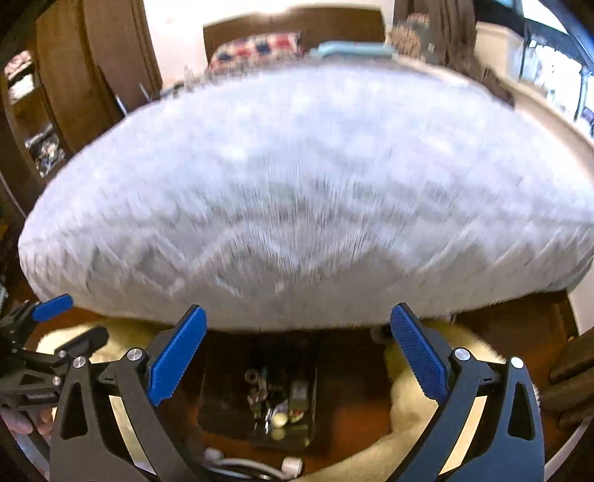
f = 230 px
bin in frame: 1.
